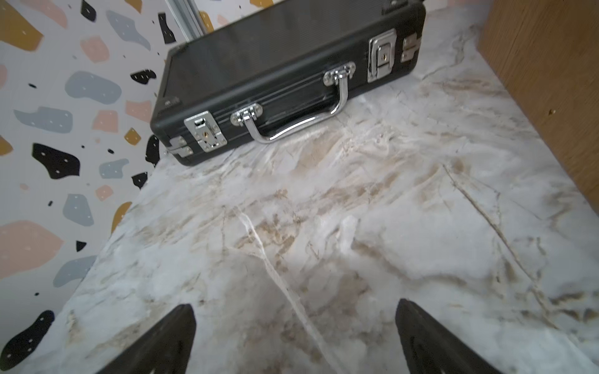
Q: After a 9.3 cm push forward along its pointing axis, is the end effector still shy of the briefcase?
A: yes
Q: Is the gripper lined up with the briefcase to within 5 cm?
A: no
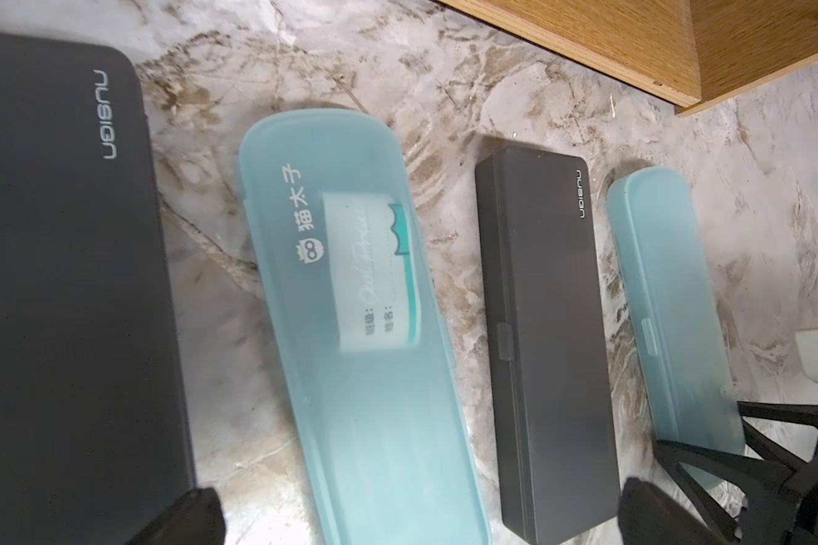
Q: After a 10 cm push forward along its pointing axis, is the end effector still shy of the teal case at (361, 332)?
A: no
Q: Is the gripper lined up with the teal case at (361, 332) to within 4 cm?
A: yes
